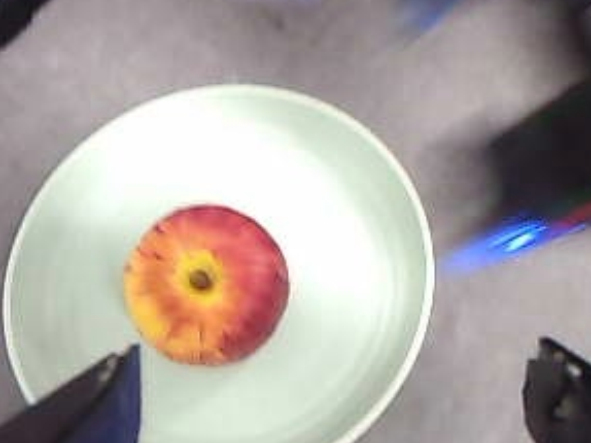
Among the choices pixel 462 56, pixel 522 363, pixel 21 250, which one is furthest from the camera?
pixel 462 56

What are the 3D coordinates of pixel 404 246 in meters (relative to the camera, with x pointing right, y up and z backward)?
(0.052, -0.012, -0.442)

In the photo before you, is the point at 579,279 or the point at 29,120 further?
the point at 29,120

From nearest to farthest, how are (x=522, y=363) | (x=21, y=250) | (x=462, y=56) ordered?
(x=522, y=363), (x=21, y=250), (x=462, y=56)

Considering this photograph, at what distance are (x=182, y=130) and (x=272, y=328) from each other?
12.4 cm

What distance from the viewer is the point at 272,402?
16.87 inches

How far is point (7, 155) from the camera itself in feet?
1.66

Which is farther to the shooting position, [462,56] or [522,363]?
[462,56]

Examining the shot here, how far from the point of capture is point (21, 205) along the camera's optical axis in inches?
19.43

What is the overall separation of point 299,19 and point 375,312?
0.18 metres

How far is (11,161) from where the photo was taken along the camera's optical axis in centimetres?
50.5

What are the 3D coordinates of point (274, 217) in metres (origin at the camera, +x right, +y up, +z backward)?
(-0.010, 0.002, -0.465)

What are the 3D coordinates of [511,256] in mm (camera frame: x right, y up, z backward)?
(104, -17, -447)

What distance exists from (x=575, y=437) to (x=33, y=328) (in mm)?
369

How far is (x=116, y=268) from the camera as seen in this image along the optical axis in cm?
46.8

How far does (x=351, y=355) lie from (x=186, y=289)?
90mm

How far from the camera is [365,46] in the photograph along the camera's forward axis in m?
0.51

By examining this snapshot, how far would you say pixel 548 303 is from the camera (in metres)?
0.44

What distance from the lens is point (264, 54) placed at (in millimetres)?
511

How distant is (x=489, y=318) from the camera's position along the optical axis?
1.434 ft

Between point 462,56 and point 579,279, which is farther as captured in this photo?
point 462,56

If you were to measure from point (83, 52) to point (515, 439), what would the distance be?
0.31m

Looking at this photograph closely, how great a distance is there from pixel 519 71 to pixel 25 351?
0.28 meters
